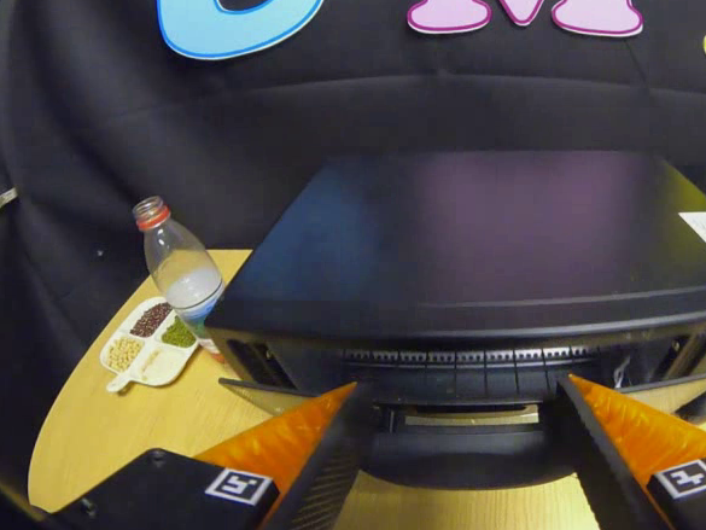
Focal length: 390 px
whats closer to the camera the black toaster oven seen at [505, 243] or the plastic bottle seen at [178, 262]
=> The black toaster oven
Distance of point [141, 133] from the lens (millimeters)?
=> Around 616 mm
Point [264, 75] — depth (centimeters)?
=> Around 53.5 cm
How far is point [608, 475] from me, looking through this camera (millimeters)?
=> Around 72 mm
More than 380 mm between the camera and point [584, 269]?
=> No
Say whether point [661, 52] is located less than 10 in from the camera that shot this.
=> No
